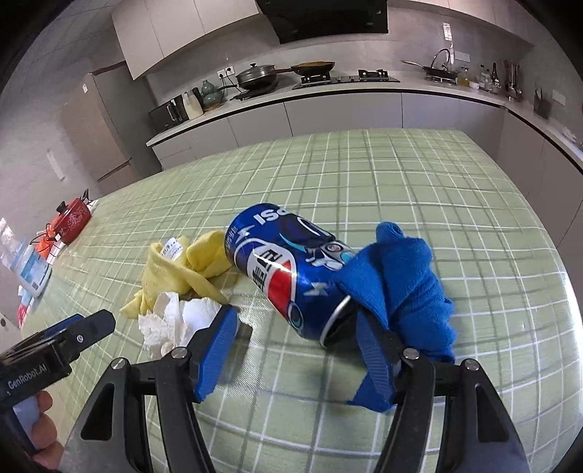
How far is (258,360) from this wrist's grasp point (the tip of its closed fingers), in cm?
5.4

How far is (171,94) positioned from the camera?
1.62 m

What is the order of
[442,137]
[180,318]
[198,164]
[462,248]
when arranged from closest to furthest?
[180,318] → [462,248] → [442,137] → [198,164]

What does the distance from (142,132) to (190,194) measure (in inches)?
79.78

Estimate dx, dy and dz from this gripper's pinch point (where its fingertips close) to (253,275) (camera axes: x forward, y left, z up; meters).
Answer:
(0.008, 0.025, 0.021)

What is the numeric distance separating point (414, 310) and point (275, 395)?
104 millimetres

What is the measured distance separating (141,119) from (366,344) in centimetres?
244.1

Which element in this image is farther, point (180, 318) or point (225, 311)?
point (180, 318)

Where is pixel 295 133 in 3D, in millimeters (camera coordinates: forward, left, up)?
(1372, -16, 794)

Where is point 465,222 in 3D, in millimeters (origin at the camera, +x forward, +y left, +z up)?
(179, -178, 29)

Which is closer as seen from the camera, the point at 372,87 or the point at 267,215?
the point at 267,215

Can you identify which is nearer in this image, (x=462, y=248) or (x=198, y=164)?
(x=462, y=248)

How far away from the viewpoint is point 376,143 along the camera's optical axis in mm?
320

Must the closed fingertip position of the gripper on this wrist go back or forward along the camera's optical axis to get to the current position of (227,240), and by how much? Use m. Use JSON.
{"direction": "forward", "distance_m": 0.032}

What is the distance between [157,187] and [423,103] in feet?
4.92

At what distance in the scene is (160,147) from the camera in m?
1.59

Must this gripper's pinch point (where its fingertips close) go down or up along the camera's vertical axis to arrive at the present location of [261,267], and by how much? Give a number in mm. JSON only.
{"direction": "up", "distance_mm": 26}

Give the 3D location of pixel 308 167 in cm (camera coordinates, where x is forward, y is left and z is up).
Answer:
(30.6, -2.2, 11.9)

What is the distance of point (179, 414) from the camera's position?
4.5cm

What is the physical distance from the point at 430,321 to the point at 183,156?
2023 millimetres

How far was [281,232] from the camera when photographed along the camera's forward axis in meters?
0.14

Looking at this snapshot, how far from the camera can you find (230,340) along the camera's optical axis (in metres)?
0.10

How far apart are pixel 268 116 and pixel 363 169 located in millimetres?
1327

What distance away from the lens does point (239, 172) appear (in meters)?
0.35

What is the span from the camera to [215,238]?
7.60 inches

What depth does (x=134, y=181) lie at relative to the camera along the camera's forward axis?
1.60 meters

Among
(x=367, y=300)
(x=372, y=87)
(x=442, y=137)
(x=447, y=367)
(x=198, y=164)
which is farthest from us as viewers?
(x=372, y=87)
